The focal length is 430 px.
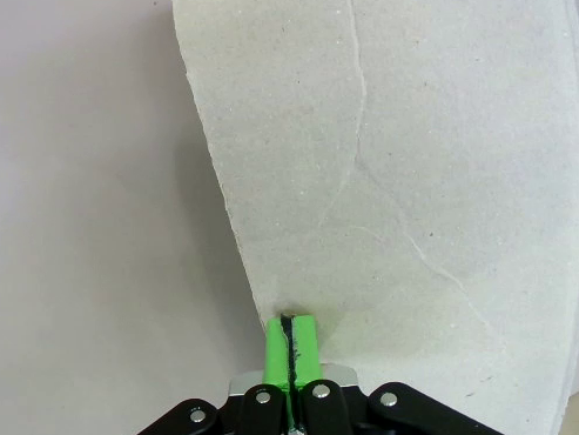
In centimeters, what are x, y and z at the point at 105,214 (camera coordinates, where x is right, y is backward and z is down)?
(-9.2, -19.8, -0.2)

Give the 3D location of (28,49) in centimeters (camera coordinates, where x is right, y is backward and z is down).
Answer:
(-12.5, -16.8, -8.2)

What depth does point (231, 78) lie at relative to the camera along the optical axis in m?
0.132

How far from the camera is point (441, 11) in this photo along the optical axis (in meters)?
0.116

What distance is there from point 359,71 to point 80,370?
225 millimetres

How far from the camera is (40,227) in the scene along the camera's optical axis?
195mm

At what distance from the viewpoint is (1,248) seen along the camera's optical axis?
19.6 cm

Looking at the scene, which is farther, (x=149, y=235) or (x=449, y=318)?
(x=149, y=235)

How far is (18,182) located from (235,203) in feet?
0.418

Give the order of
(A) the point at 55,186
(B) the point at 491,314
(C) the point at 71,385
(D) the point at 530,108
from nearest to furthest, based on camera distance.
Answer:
(D) the point at 530,108 < (B) the point at 491,314 < (A) the point at 55,186 < (C) the point at 71,385

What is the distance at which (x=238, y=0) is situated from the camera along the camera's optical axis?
12.3cm

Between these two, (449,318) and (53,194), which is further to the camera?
(53,194)

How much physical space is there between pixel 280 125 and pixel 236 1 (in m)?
0.043

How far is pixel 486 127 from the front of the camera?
127 millimetres

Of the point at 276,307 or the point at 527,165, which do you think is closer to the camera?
the point at 527,165

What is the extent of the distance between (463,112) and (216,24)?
0.084 meters

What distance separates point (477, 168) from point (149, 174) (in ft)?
0.473

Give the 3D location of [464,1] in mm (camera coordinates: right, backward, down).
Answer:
(56, -114, -67)

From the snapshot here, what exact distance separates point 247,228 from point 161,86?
8.5 cm

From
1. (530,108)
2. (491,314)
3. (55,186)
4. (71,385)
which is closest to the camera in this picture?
(530,108)

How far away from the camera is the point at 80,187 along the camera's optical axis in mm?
192

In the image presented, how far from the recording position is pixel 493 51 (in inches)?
4.67

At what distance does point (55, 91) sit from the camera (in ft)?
0.579
